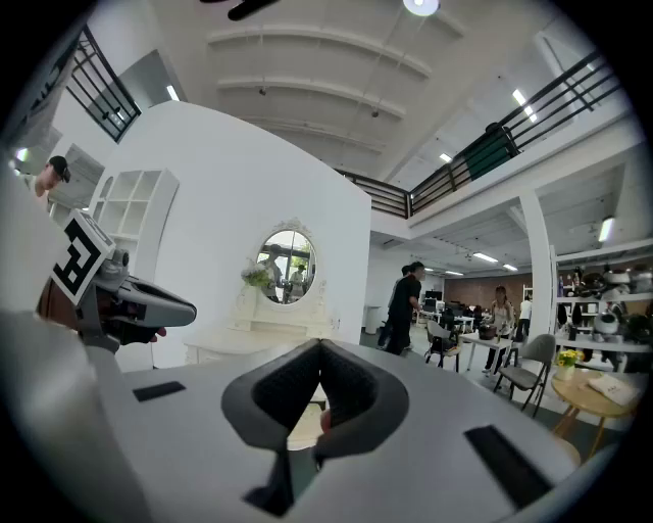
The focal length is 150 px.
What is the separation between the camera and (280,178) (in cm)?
117.6

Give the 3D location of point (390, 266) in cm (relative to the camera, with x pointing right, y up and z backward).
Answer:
(183.9, -4.1, -412.5)

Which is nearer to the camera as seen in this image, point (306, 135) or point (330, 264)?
point (330, 264)

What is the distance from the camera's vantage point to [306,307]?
1.10m

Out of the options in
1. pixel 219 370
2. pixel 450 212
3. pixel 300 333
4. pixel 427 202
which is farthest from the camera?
pixel 427 202

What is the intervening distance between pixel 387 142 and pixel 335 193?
14.856 ft

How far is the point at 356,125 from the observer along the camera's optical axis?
353.7 cm

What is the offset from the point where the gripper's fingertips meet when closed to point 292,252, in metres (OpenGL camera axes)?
(-0.234, 0.141, -1.034)

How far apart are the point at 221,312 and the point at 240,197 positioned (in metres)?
0.89

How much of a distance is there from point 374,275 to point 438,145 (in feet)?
14.15

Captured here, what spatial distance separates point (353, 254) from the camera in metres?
1.26

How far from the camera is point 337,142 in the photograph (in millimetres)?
4090

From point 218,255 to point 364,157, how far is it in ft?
17.25

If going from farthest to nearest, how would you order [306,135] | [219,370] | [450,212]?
[306,135] → [450,212] → [219,370]

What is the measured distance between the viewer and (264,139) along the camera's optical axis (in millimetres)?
1202

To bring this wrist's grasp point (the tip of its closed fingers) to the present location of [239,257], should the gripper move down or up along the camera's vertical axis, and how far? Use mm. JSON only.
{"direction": "up", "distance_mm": 102}

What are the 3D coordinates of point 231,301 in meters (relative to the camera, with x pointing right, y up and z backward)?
(-0.671, -0.268, -1.000)

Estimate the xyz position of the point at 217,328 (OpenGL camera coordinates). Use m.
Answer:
(-0.754, -0.451, -0.924)

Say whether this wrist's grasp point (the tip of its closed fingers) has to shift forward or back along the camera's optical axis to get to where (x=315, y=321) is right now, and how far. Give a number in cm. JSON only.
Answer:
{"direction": "forward", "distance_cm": 99.8}

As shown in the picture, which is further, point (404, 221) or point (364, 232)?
point (404, 221)

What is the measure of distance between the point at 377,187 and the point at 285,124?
11.495 ft

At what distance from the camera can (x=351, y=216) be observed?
4.255 ft

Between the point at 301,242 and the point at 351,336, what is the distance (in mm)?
848

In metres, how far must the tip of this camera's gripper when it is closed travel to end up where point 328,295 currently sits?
1.07

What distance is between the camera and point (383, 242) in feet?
12.94

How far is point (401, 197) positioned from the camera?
3231 millimetres
